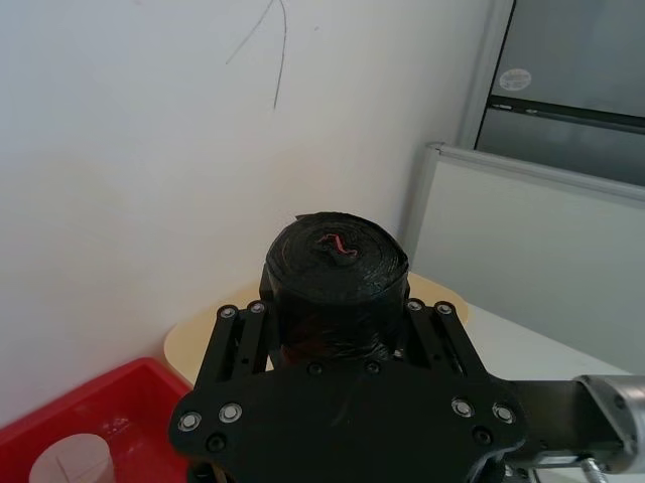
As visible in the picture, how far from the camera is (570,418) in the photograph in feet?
0.743

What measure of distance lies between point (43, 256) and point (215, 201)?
0.172 meters

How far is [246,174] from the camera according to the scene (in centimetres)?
45.3

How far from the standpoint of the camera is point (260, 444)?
0.097 metres

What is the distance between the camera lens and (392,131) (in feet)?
2.324

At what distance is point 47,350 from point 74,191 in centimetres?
13.4

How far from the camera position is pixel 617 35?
0.810 m

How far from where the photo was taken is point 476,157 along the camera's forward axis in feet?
2.573

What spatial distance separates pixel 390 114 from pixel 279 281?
0.599 m

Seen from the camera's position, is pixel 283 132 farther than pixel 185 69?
Yes

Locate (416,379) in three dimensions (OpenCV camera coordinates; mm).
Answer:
(27, 40, 114)

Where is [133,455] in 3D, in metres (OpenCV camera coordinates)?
(-0.179, 0.203, 0.373)

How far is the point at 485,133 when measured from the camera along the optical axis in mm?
1003

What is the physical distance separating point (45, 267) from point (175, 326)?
0.169 m

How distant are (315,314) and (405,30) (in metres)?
0.603

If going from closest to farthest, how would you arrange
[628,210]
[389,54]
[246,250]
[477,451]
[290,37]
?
[477,451] < [290,37] < [246,250] < [389,54] < [628,210]

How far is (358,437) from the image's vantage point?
0.097m

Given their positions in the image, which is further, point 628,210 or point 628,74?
point 628,74

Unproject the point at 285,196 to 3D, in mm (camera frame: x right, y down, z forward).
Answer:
(-48, -61, 532)

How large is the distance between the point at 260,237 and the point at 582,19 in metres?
0.844

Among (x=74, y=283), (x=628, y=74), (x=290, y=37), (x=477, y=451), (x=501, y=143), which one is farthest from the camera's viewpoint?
(x=501, y=143)

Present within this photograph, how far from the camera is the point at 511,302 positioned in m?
0.849

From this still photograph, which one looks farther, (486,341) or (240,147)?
(486,341)
